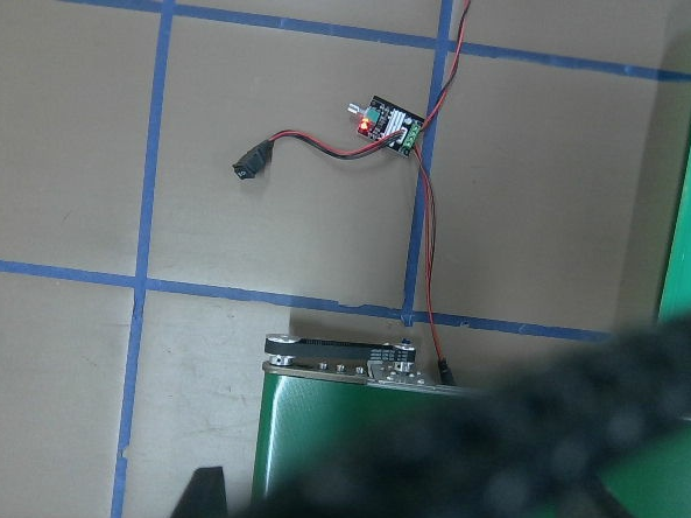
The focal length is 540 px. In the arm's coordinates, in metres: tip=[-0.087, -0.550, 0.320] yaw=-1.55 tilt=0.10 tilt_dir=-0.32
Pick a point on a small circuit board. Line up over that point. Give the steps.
Small circuit board: at (385, 117)
Where the gripper would land: (385, 476)
Error right in the picture ≈ 0.035 m
Error up in the picture ≈ 0.192 m
Picture right, in the arm's axes = (cos(yaw), sin(yaw)) = (cos(-1.55), sin(-1.55)) = (0.021, -1.000)
Picture up, in the arm's axes = (-sin(yaw), cos(yaw)) = (1.000, 0.021)
Move = error right × picture right + error up × picture up = 0.035 × (0.021, -1.000) + 0.192 × (1.000, 0.021) = (0.193, -0.031) m
Target = tip + move = (-0.087, -0.550) + (0.193, -0.031) = (0.106, -0.581) m
Distance to move = √(0.193² + (-0.031)²) = 0.195 m
Lined up before moving (within 0.02 m)? 0.195 ≥ 0.02, so no
